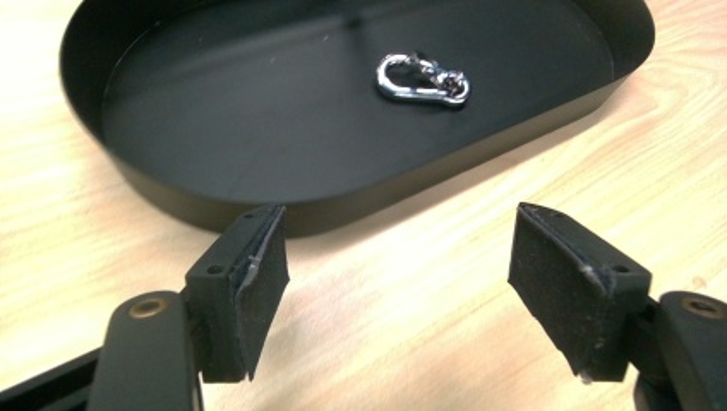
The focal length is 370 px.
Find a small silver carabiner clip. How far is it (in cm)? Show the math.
Location: (448, 93)
Endpoints: (377, 73), (469, 83)
Span in pixels = sqrt((469 - 377)^2 + (83 - 73)^2) = 93 px
Physical span: about 4.8 cm
Distance = focal length * physical span / span in pixels = 370 * 4.8 / 93 = 19.1 cm
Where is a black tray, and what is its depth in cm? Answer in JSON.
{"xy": [225, 98], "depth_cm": 17.1}
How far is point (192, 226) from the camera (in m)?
0.140
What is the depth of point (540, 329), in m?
0.142
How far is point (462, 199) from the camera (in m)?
0.164
